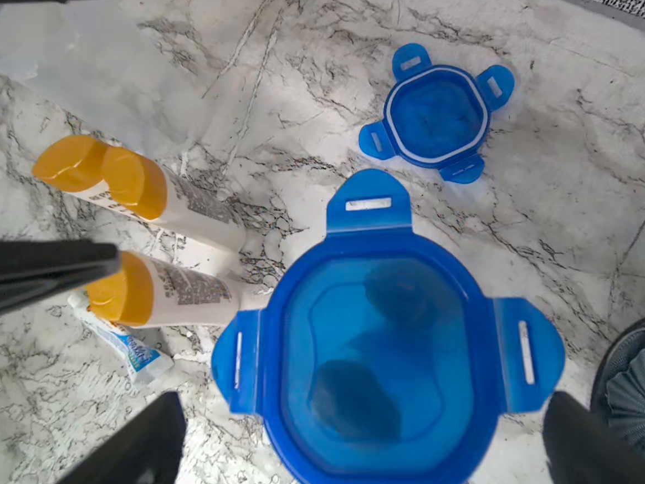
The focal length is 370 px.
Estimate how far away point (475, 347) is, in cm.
12.4
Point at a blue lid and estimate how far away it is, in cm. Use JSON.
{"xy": [383, 361], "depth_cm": 13.3}
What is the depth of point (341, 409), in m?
0.129
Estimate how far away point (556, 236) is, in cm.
27.1
